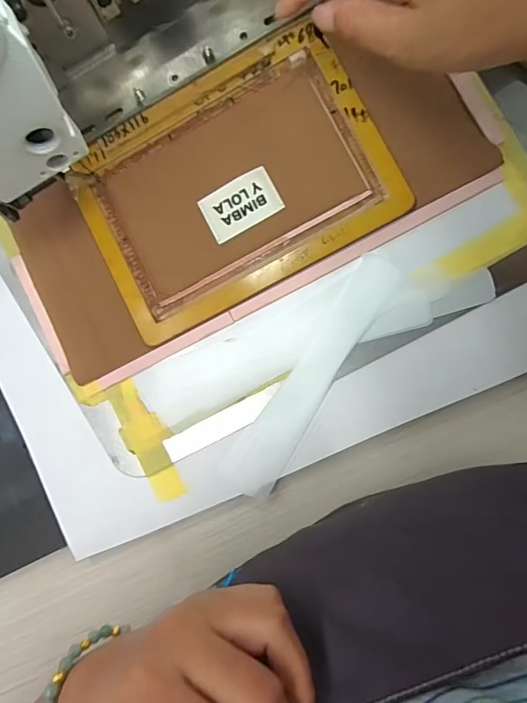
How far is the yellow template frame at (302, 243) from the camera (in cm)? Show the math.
Edge pixels: (101, 252), (367, 111)
Actual size: about 23.2 cm
Size in pixels = sqrt((367 - 101)^2 + (252 - 111)^2) = 301 px
Focal length: about 410 px
Distance from the camera = focal length * actual size / size in pixels = 410 * 23.2 / 301 = 31.6 cm
